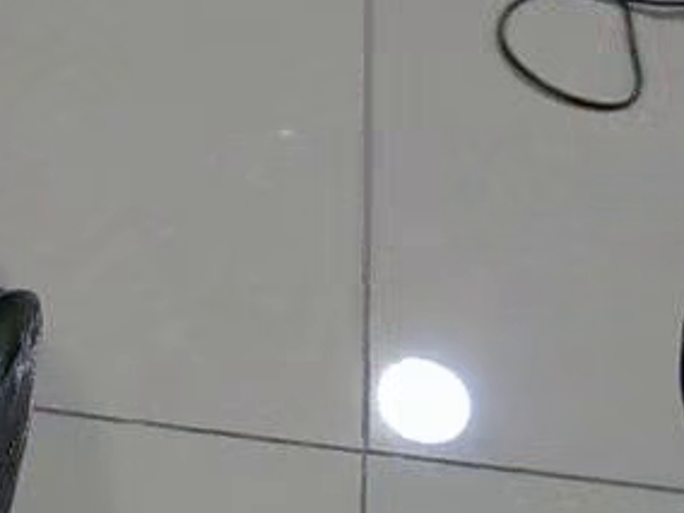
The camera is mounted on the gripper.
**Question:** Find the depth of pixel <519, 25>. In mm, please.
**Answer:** 928 millimeters.

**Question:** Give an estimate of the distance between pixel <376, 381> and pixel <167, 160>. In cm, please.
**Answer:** 23.9 centimeters.

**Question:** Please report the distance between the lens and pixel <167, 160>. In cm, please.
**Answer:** 76.3 centimeters.

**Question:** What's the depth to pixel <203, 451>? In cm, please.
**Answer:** 64.3 centimeters.

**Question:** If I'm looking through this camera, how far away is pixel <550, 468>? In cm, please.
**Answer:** 69.3 centimeters.

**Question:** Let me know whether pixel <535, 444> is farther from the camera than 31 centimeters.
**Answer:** Yep.

